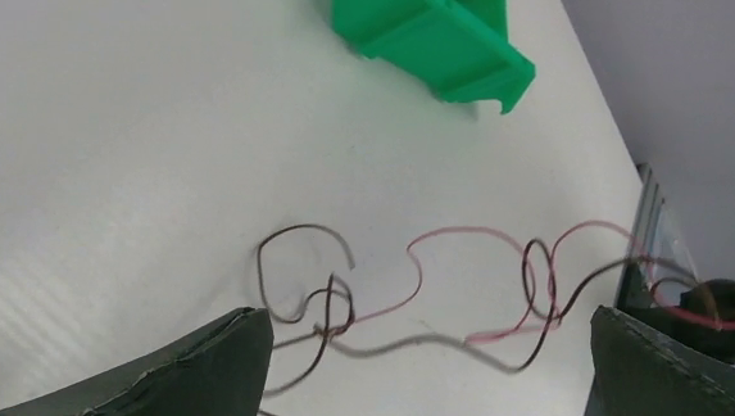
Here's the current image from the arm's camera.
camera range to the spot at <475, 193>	18.1in
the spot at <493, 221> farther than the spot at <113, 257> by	8.5in
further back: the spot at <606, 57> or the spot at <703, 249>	the spot at <703, 249>
